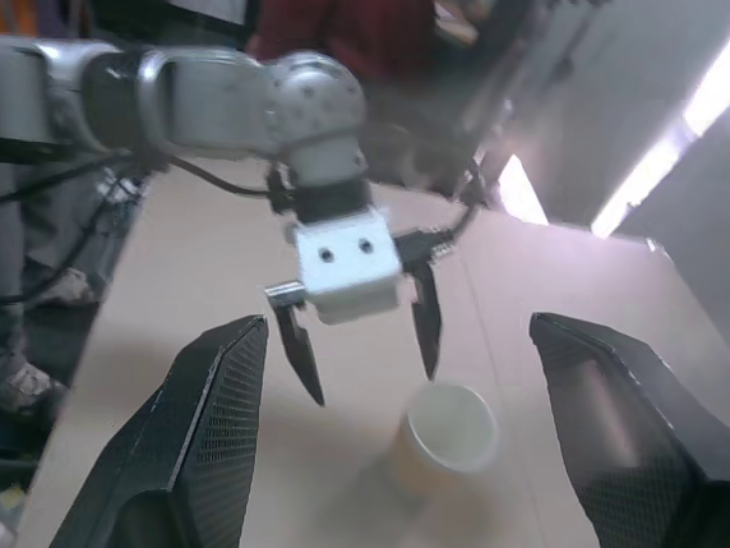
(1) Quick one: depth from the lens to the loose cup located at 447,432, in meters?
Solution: Estimated at 0.42 m.
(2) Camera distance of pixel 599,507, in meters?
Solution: 0.08 m.
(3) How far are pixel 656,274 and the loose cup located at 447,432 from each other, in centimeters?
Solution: About 57 cm.
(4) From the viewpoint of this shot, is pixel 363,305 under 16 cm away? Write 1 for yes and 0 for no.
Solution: 0
